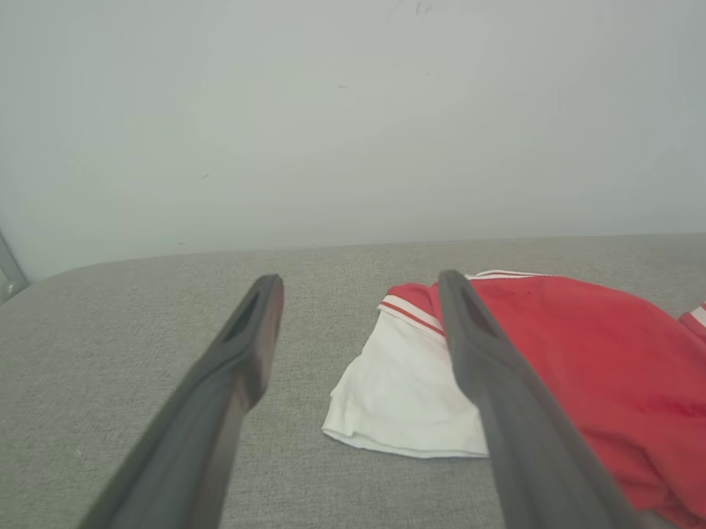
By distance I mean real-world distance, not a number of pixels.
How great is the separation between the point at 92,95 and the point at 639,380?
2.191 ft

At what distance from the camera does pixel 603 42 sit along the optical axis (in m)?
0.497

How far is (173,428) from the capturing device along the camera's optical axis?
2.52 inches

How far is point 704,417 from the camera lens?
17.9 cm

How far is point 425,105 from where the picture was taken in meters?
0.538

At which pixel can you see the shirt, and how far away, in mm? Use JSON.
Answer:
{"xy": [671, 380], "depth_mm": 202}

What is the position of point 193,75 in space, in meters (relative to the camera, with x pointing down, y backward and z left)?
(-0.248, -0.521, 0.210)

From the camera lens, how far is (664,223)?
637 millimetres

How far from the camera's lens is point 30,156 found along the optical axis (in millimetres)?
573

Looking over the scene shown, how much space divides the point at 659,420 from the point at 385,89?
0.480 meters

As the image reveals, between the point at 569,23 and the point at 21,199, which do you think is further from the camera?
the point at 21,199

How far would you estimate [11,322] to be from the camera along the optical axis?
1.252 feet

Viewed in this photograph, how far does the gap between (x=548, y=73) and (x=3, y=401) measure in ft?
2.209

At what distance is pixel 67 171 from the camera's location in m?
0.586

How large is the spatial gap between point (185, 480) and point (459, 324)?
5.8cm

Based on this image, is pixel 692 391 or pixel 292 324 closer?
pixel 692 391

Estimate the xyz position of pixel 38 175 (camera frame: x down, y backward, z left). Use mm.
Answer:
(-131, -588, 459)

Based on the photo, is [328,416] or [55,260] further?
[55,260]
